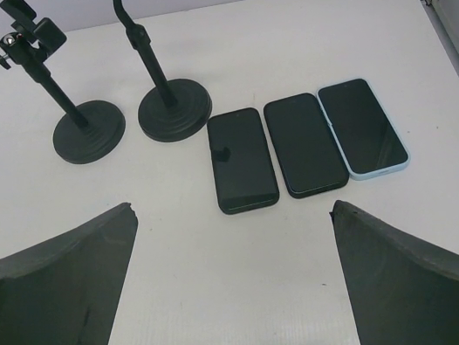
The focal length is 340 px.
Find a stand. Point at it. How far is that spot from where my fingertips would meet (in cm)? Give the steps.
Where the fingertips would meet: pixel (234, 209), depth ≈ 14.9 cm
Stand: pixel (90, 130), depth ≈ 50.2 cm
Forward = object depth - fingertip depth = 50.2 - 14.9 = 35.3 cm
Right of the fingertips ≈ -21.7 cm
Down from the fingertips ≈ -7.5 cm
Straight-line distance = sqrt(forward^2 + right^2 + down^2) = sqrt(35.3^2 + (-21.7)^2 + (-7.5)^2) = 42.1 cm
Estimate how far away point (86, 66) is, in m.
0.612
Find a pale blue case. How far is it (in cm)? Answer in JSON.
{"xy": [359, 177], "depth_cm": 40.2}
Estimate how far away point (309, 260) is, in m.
0.368
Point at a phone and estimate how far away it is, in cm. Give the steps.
Pixel: (311, 161)
Opposite edges: (277, 154), (332, 136)
Size in pixels = sqrt((332 - 277)^2 + (154 - 136)^2) = 58 px
Physical size ≈ 7.4 cm
Distance from the camera = focal length * physical size / size in pixels = 340 * 7.4 / 58 = 43.4 cm
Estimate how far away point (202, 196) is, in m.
0.432
